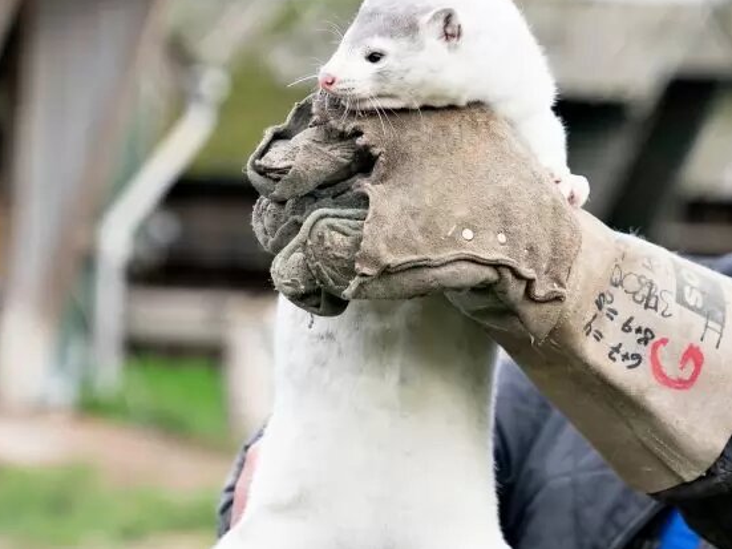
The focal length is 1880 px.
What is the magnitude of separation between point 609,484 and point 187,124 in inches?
432

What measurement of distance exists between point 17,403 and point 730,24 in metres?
6.21

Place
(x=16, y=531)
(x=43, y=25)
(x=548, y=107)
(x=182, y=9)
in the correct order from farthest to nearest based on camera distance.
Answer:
1. (x=182, y=9)
2. (x=43, y=25)
3. (x=16, y=531)
4. (x=548, y=107)

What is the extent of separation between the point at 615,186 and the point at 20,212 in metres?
5.43

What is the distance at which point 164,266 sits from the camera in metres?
15.6

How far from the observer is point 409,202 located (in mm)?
2079

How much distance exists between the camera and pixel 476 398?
248 centimetres

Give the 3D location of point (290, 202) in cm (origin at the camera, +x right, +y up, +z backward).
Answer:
(-9, 8, -217)

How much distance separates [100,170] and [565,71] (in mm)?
3774

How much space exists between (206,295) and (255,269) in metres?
0.71

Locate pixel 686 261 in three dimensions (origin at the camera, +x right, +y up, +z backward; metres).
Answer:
(0.39, 0.02, -2.29)

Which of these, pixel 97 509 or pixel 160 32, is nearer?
pixel 97 509

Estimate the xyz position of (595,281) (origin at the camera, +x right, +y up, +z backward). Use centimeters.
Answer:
(27, -1, -218)

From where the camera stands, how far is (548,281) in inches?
83.0

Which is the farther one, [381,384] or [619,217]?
[619,217]

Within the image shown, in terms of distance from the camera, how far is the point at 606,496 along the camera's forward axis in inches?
113

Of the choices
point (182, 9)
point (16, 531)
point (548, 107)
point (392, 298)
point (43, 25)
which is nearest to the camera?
point (392, 298)

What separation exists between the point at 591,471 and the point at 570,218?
0.83m

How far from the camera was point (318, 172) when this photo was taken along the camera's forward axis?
2.14 meters

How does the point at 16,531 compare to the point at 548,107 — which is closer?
the point at 548,107

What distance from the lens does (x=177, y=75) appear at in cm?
1420

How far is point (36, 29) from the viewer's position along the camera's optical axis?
12527 millimetres

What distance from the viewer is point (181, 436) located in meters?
12.5
